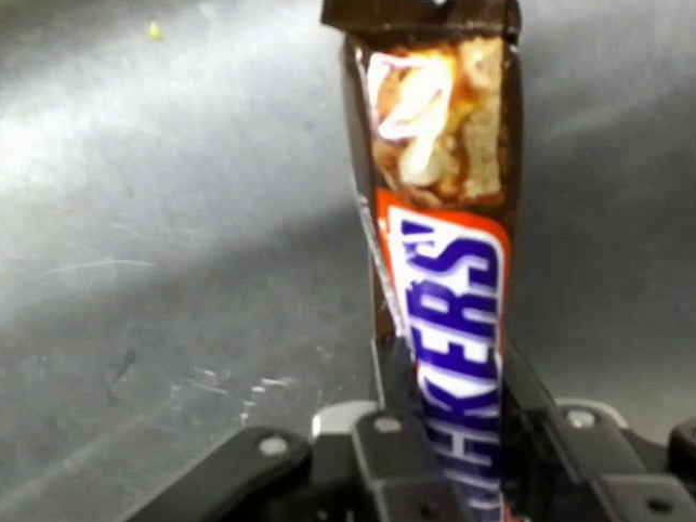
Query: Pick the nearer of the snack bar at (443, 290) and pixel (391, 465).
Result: pixel (391, 465)
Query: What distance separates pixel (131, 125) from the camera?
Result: 7.7 in
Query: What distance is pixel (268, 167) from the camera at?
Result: 7.7 in
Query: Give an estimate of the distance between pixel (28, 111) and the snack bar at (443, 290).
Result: 4.7 in
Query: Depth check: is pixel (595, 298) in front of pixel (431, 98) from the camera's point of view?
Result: nope
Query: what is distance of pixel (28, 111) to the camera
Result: 7.7 in
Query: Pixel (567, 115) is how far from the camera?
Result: 7.5 in
